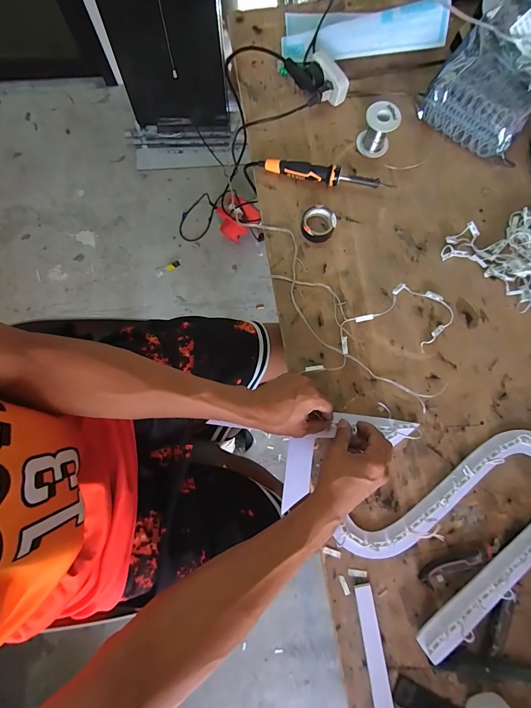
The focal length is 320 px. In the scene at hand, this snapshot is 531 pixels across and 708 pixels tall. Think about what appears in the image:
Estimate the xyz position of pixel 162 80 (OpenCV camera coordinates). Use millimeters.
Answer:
(-402, -1068, 1263)

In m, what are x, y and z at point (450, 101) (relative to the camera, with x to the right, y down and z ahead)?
(0.296, -0.405, 0.517)

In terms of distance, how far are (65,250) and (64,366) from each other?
4.271 feet

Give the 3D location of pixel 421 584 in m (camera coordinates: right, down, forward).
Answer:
(0.207, 0.306, 0.428)

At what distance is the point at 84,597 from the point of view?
1.253ft

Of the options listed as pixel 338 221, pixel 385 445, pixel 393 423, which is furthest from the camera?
pixel 338 221

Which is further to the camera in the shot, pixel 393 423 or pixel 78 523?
pixel 393 423

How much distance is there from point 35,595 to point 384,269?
1.961 ft

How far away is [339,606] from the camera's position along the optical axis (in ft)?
1.393

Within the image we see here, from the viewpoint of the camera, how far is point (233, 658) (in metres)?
1.103

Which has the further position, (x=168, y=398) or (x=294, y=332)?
(x=294, y=332)

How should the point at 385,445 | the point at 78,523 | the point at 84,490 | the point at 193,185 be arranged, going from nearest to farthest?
the point at 78,523, the point at 84,490, the point at 385,445, the point at 193,185

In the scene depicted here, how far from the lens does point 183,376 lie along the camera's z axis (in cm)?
37.4

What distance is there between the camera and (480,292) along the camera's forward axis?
507 millimetres

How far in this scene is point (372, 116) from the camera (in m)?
0.502

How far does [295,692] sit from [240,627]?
45.88 inches

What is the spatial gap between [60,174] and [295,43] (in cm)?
132.9

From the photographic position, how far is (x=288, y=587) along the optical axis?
1.136m

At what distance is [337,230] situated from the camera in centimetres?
52.4

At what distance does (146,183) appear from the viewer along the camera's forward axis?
55.14 inches

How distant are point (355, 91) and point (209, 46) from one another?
106.2 centimetres

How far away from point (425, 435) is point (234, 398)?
0.288m

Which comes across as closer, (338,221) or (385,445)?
(385,445)
